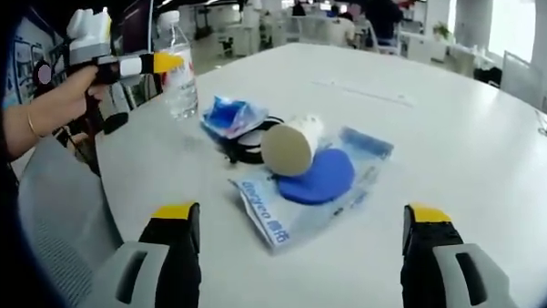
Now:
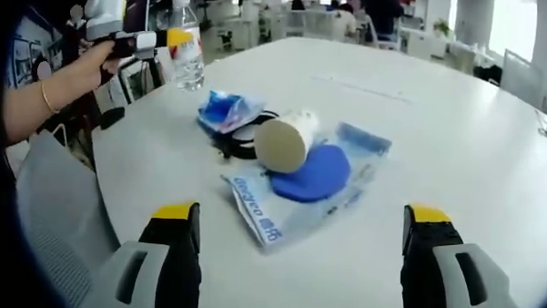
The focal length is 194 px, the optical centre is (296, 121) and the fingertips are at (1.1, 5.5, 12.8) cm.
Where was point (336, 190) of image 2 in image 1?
[341, 193]
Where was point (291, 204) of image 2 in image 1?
[298, 206]
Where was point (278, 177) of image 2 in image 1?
[285, 180]
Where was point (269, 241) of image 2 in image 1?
[278, 242]
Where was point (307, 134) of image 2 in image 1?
[312, 139]
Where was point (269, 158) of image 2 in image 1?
[276, 162]
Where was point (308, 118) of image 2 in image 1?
[313, 123]
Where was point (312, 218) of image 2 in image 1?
[319, 219]
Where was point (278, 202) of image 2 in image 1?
[285, 205]
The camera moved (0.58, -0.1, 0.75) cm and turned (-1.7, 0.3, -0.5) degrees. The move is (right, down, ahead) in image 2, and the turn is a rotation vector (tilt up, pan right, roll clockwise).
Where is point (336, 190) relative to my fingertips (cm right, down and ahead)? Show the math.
In image 1: (341, 193)
Lens distortion: small
Without the rotation = (341, 193) rotated by (1.7, -0.3, 0.5) degrees = (339, 187)
Disparity in x = 339 - 336 = 3 px, too small to triangulate
Estimated depth ≈ 21.4 cm
Right of the camera ≈ 4.6 cm
Down from the camera ≈ 8.2 cm
From the fingertips = (right, down, depth) - fingertips = (4.6, 8.2, 21.4) - (1.1, 5.5, 12.8) = (3.5, 2.7, 8.6) cm
Between the fingers? no
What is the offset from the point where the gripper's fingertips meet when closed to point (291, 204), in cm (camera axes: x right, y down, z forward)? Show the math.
In image 1: (298, 206)
Lens distortion: small
Without the rotation = (298, 206) rotated by (1.7, -0.3, 0.5) degrees = (296, 199)
Disparity in x = 296 - 291 = 5 px, too small to triangulate
Estimated depth ≈ 20.6 cm
Right of the camera ≈ -0.6 cm
Down from the camera ≈ 9.5 cm
From the fingertips = (right, down, depth) - fingertips = (-0.6, 9.5, 20.6) - (1.1, 5.5, 12.8) = (-1.7, 4.0, 7.8) cm
Between the fingers? no
